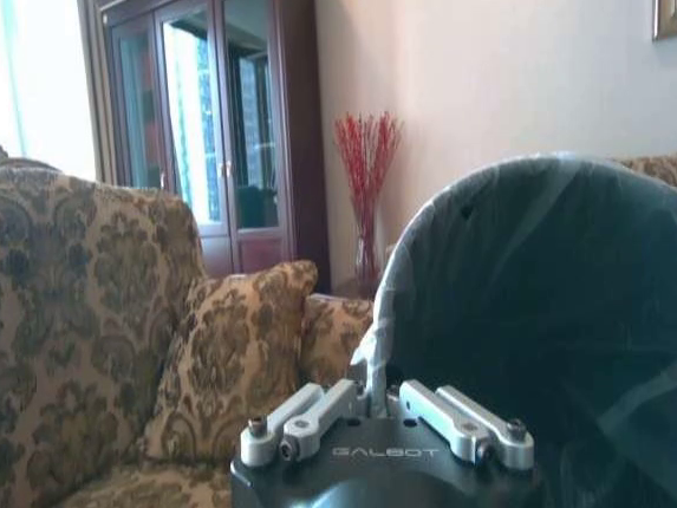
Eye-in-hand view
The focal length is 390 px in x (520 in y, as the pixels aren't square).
how far between pixel (472, 158) and pixel (213, 314)
1: 1.2 feet
2: 5.4 feet
3: 2.6 feet
4: 11.4 feet
=> 2: 5.4 feet
Pixel (472, 158) — depth?
1: 7.1 feet
2: 5.0 feet
=> 1: 7.1 feet
how far is pixel (131, 222) from pixel (675, 308) in real life
1: 3.9 feet
2: 7.6 feet
=> 1: 3.9 feet
What's the camera's distance to pixel (213, 314)?
1: 1.7 feet
2: 0.9 feet
3: 6.7 feet
4: 3.4 feet
=> 4: 3.4 feet
How far does pixel (597, 10) sit from pixel (73, 92)?
1: 22.8 feet
2: 10.9 feet
=> 2: 10.9 feet
